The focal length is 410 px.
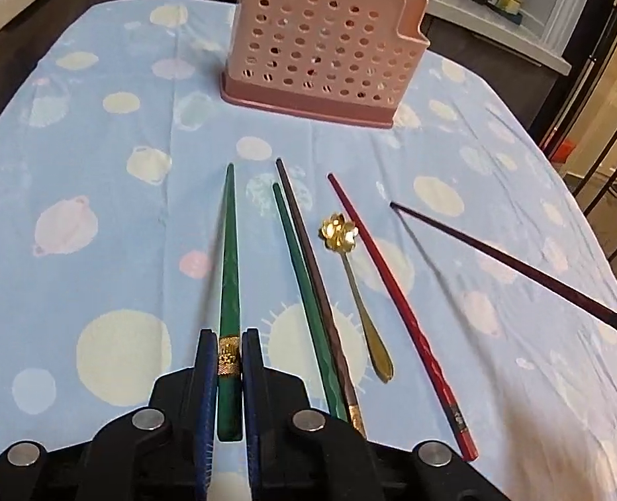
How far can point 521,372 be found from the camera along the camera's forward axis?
267 millimetres

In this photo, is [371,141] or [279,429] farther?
[371,141]

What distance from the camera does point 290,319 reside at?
0.236m

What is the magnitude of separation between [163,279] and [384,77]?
282mm

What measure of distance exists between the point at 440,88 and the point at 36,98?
52.4cm

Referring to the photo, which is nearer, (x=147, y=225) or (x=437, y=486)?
(x=437, y=486)

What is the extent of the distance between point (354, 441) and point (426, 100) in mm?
511

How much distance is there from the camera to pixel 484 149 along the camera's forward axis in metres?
0.466

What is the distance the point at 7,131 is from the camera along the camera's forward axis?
0.252 metres

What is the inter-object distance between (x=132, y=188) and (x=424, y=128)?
329 millimetres

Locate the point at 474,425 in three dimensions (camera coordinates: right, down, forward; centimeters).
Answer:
(11.0, 11.0, 22.8)

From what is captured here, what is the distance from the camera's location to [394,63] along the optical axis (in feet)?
1.172

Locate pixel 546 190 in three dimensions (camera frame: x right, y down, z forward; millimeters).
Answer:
(314, -71, 462)

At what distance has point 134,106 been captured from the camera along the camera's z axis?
313mm

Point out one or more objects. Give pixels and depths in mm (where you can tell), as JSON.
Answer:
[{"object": "red chopstick", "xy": [400, 308], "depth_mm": 265}, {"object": "green chopstick", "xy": [230, 255]}, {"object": "pink perforated utensil holder", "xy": [321, 53], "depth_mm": 332}, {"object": "gold flower spoon", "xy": [361, 302], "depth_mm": 261}, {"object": "brown chopstick", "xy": [318, 288], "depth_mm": 253}, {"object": "blue planet-print cloth", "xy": [69, 176], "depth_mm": 246}]

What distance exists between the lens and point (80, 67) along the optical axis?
1.090 ft

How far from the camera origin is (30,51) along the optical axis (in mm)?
442

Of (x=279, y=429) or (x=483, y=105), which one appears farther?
(x=483, y=105)
